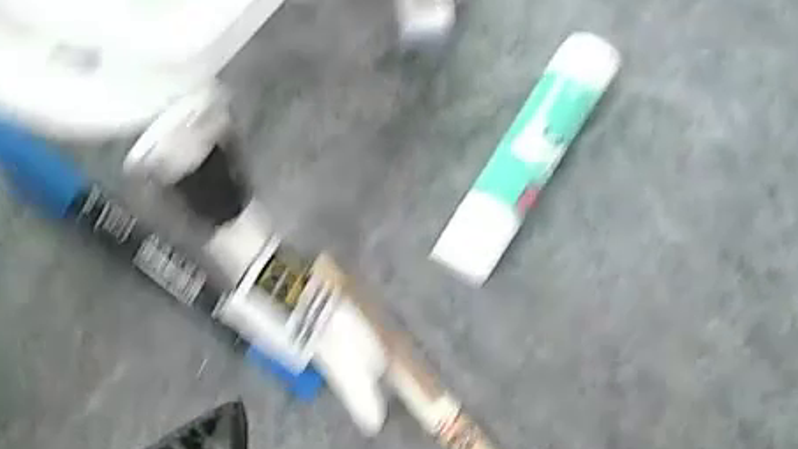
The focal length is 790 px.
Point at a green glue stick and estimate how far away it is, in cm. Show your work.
Location: (469, 249)
Edge pixels: (454, 271), (600, 38)
Span in pixels = sqrt((600 - 454)**2 + (271 - 38)**2) = 275 px
Physical span ~ 9.4 cm
Distance = focal length * physical span / span in pixels = 790 * 9.4 / 275 = 27.0 cm
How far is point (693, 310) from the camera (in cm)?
26.4
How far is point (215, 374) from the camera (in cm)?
26.6
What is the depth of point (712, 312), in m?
0.26
